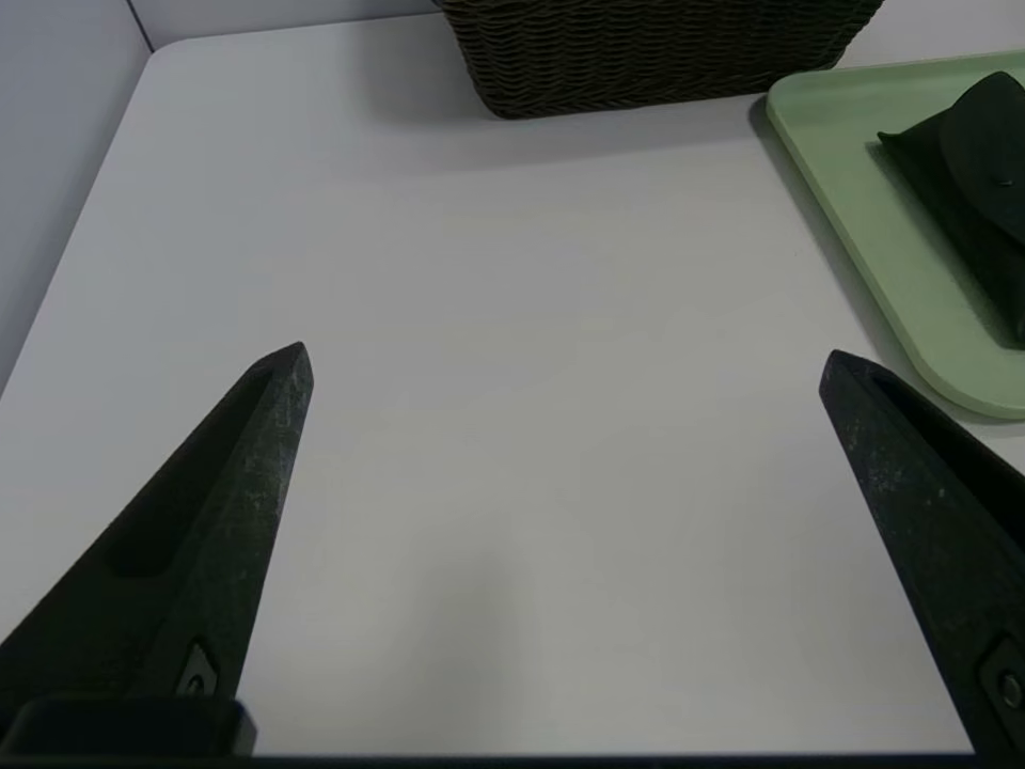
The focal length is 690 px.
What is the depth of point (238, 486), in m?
0.089
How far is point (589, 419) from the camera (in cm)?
30.1
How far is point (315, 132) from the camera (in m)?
0.449
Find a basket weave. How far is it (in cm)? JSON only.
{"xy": [561, 55], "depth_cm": 40.1}
